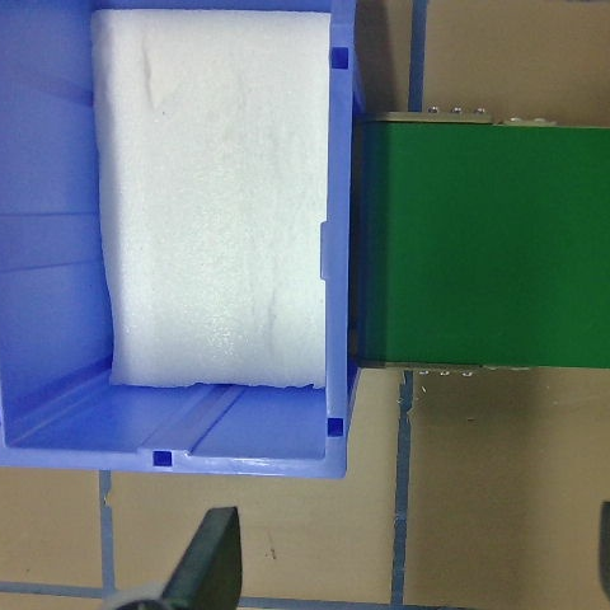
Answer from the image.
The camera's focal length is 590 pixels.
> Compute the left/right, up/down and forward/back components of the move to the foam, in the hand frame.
11.8 cm to the left, 17.2 cm up and 25.2 cm forward
